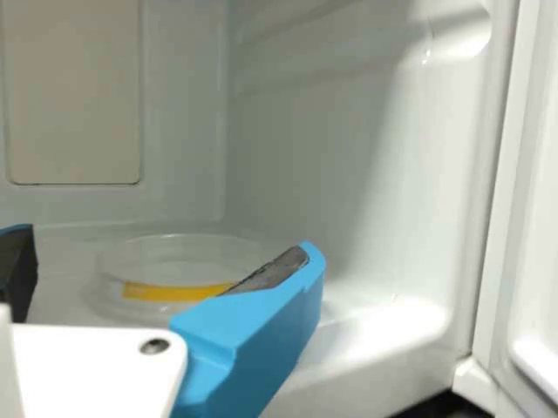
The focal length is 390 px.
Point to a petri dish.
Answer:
(184, 261)

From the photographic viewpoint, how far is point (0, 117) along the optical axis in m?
0.281

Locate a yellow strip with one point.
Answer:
(174, 292)
